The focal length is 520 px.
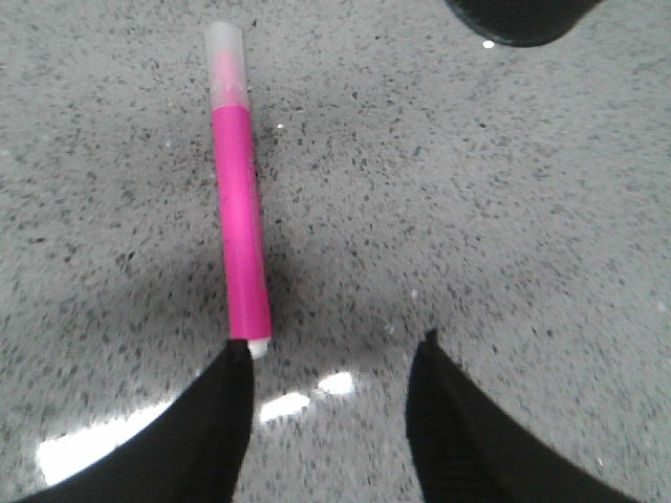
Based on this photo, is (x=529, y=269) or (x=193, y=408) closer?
(x=193, y=408)

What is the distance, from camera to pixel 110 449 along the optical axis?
0.20m

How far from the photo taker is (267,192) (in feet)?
0.74

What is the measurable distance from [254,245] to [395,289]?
0.217 feet

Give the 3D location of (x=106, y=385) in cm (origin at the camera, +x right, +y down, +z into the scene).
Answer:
(-9.0, 6.1, 20.4)

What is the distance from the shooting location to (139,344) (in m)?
0.21

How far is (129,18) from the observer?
0.22 m

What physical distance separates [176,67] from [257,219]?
76mm

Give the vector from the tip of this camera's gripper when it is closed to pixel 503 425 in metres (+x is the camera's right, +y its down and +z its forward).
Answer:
(0.026, -0.003, -0.035)

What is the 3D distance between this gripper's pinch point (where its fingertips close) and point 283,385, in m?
0.11

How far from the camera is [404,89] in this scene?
0.24 m

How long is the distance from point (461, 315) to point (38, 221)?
182mm

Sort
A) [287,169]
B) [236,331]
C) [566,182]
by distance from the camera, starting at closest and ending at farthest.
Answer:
[236,331] → [287,169] → [566,182]

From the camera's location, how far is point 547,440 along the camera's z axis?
9.17 inches

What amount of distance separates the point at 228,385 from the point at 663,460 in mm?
242

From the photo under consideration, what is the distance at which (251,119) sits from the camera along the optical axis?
0.23m

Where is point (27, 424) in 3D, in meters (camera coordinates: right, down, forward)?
(-0.117, 0.074, 0.198)

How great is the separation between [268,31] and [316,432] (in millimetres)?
176

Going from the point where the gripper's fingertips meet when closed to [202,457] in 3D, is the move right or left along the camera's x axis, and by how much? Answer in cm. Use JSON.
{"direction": "left", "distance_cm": 1.7}

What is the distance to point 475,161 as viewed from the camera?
0.798 feet

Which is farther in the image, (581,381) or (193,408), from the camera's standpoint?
(581,381)

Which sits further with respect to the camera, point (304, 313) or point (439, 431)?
point (304, 313)

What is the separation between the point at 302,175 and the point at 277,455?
0.386 feet

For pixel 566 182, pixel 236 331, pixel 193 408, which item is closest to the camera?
pixel 193 408

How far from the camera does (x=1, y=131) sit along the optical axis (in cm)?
20.9

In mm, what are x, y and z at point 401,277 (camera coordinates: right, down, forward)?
(29, 21, 230)

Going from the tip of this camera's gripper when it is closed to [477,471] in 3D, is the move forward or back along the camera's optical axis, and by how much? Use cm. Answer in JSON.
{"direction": "back", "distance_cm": 4.4}
